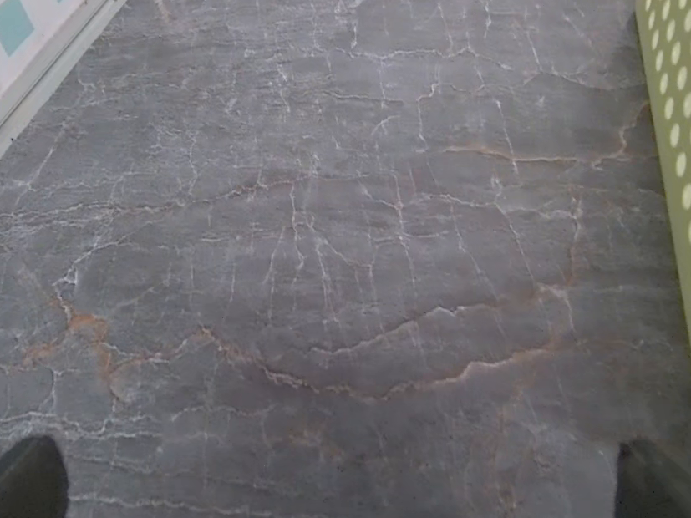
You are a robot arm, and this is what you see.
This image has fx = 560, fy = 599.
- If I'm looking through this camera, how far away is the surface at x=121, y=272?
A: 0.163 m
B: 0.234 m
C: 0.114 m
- B
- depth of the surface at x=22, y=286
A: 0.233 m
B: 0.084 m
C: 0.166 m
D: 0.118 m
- A
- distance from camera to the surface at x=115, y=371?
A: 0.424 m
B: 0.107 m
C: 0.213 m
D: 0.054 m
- C
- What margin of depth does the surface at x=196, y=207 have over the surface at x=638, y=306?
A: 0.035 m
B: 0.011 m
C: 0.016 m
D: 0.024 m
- A
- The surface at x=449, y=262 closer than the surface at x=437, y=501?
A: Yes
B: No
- B
